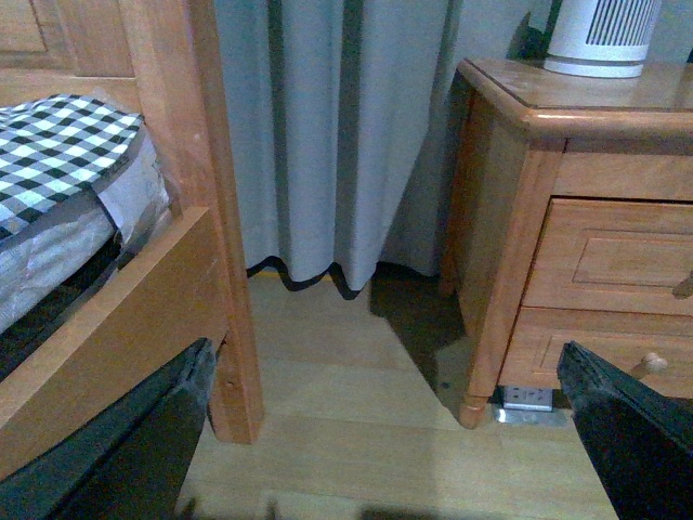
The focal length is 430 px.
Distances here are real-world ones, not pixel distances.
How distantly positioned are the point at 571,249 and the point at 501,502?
35.9 cm

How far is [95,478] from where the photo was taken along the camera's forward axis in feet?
0.205

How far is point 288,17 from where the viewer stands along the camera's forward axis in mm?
665

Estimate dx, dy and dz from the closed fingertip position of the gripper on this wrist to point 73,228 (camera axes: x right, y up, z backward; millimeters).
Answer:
(-197, 48, -193)

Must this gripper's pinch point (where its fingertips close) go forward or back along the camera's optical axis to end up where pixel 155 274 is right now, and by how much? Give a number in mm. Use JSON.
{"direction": "forward", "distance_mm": 228}

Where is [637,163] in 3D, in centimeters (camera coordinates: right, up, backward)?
(29.0, 10.3, -42.7)

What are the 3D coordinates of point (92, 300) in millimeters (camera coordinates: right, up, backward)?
(-166, -23, -281)

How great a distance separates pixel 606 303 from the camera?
51.9 cm

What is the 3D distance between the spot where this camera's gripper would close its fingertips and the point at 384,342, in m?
0.754

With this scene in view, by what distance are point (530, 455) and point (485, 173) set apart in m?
0.421

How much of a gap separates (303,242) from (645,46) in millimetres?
632

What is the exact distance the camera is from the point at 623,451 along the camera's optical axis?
0.266 feet

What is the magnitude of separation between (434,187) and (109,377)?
2.346 feet

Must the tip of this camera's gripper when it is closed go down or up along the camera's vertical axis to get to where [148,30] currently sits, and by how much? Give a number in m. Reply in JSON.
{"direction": "up", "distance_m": 0.209}

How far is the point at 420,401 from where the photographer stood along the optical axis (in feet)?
2.381

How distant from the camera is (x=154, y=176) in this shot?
382 mm

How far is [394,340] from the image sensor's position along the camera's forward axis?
847mm

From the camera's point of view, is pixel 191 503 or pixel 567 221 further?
pixel 191 503

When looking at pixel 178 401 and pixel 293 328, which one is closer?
pixel 178 401

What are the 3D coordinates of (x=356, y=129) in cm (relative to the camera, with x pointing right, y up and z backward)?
(1.9, 24.4, -77.0)

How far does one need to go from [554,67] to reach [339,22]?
0.341 meters

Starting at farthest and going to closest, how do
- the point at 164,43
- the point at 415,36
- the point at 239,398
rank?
the point at 415,36
the point at 239,398
the point at 164,43

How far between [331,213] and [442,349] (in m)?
0.347

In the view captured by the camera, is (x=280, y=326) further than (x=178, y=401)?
Yes

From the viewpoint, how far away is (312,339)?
2.787 ft

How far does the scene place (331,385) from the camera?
75.5 cm

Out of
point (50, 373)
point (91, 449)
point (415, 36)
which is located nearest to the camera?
point (91, 449)
